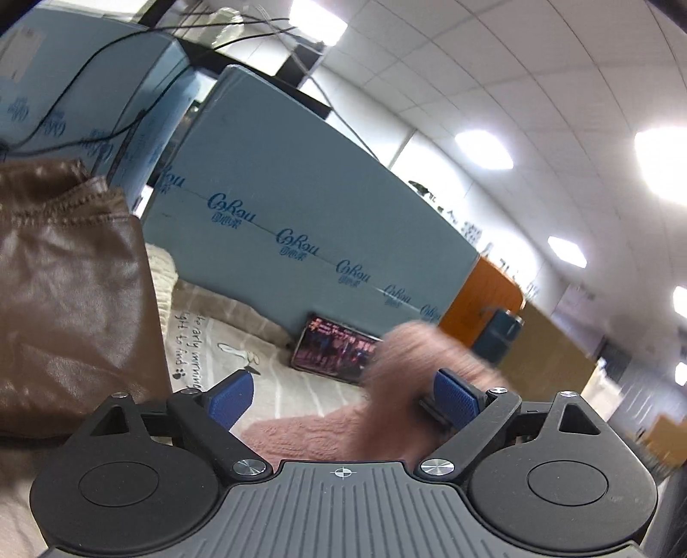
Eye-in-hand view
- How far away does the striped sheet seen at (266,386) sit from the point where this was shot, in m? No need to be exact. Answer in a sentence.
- It's roughly 0.3 m from the lens.
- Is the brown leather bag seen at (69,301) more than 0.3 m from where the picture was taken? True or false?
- false
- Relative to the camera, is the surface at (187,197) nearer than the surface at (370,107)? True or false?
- true
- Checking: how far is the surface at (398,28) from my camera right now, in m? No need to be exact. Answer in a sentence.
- It's about 1.9 m away.
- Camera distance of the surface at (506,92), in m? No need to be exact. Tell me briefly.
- Maybe 2.0 m.
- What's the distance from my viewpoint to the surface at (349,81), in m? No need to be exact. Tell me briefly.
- Close to 3.4 m.
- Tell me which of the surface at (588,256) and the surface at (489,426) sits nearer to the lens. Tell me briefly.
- The surface at (489,426), it seems.
